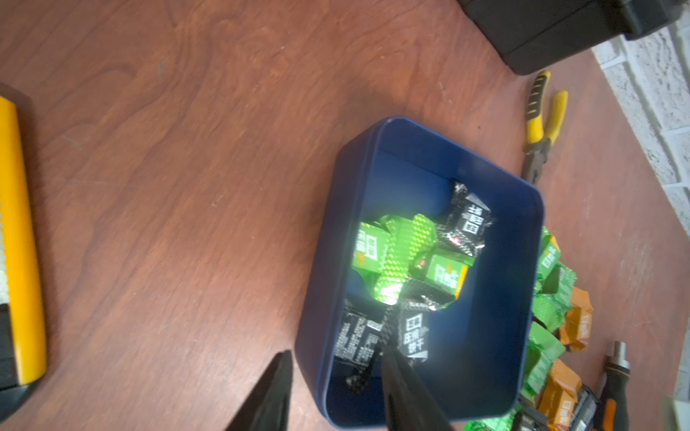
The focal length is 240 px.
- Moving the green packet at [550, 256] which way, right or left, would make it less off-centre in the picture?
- left
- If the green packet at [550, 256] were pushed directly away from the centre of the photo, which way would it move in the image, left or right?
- right
